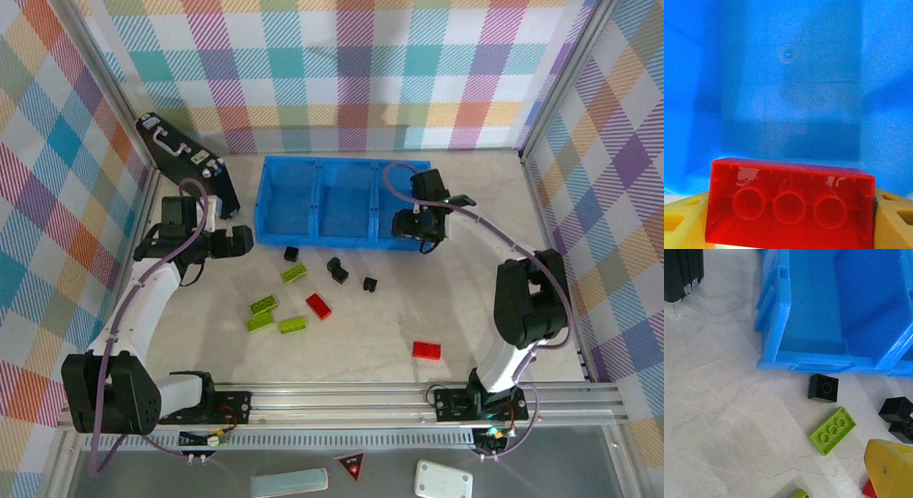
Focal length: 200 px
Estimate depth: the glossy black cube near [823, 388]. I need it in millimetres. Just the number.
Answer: 264
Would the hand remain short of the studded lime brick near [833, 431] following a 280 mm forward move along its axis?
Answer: no
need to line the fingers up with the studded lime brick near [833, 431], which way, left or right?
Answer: right
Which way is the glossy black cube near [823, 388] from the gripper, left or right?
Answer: right
